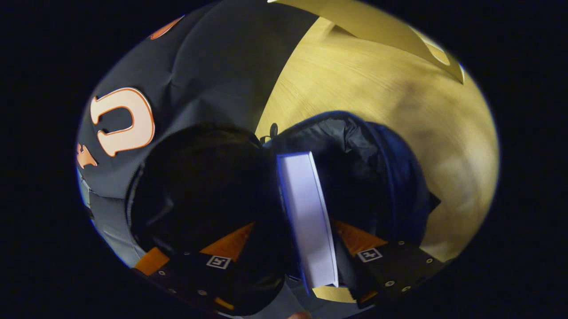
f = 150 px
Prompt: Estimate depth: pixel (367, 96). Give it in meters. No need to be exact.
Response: Roughly 0.17 m.

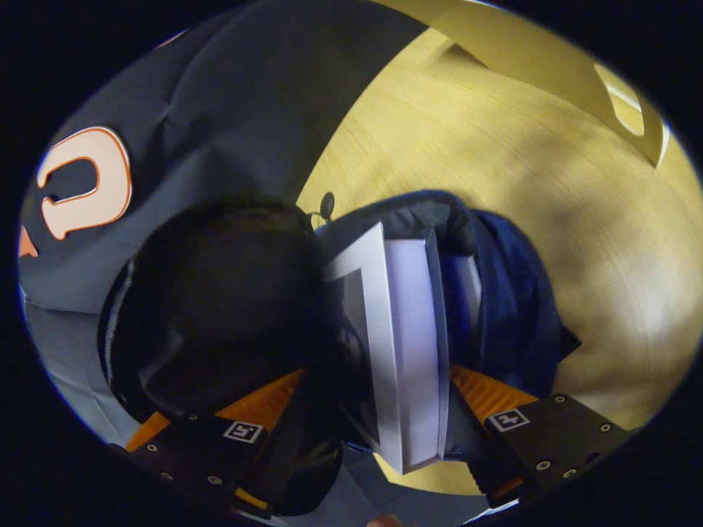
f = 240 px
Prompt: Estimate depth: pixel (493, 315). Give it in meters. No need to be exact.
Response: Roughly 0.13 m.

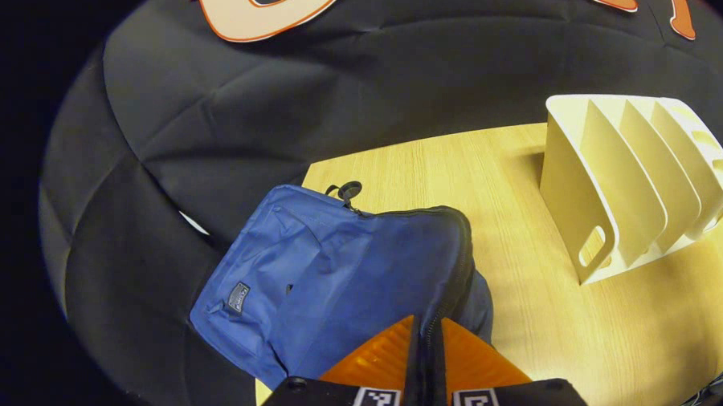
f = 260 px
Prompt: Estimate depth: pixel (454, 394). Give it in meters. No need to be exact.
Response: Roughly 0.06 m.

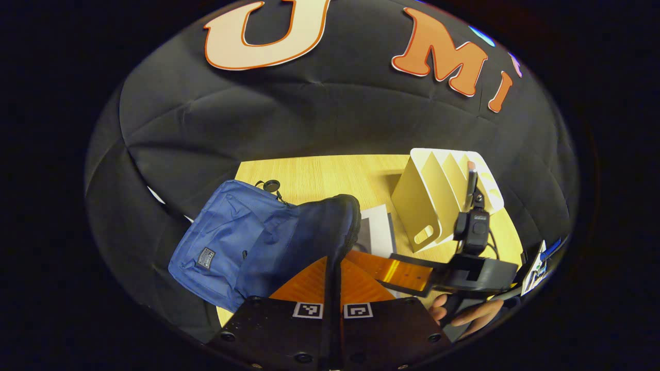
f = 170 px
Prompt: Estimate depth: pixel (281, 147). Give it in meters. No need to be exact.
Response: Roughly 0.53 m.

